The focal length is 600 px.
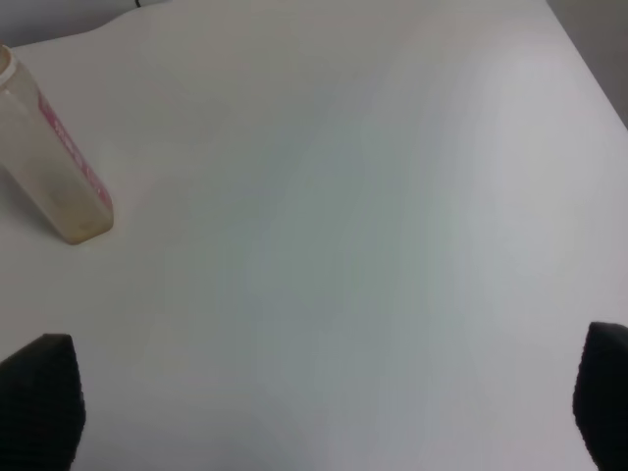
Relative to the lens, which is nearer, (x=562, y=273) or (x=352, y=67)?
(x=562, y=273)

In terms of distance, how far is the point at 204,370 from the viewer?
1.190 ft

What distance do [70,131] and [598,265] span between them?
422mm

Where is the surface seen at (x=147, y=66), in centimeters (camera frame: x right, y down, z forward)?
(-15.7, -15.8, 56.0)

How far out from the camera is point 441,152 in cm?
45.6

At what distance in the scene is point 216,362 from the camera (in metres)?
0.365

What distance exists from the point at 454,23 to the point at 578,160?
194 mm

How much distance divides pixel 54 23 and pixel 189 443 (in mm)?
477

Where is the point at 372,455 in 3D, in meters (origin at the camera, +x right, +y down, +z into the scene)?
(0.030, 0.117, 0.322)

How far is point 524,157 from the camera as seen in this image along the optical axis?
445 millimetres

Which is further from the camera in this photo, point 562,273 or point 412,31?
point 412,31

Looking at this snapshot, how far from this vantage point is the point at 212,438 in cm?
33.6

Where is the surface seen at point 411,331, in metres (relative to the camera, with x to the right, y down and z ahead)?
(0.058, 0.058, 0.365)

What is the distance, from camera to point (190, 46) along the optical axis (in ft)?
1.879

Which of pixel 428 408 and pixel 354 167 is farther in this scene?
pixel 354 167

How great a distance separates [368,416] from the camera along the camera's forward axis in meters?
0.335

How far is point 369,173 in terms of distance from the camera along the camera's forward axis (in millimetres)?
450

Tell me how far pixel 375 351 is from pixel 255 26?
1.197 feet

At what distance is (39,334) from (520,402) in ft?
0.979

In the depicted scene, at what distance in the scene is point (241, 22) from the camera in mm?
590

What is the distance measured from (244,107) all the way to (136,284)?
0.611ft
